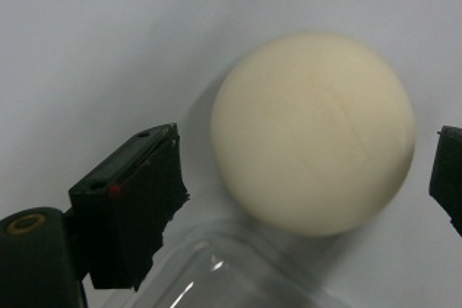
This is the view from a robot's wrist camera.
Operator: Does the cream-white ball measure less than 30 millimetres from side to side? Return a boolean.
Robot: false
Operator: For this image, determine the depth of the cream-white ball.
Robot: 95 millimetres
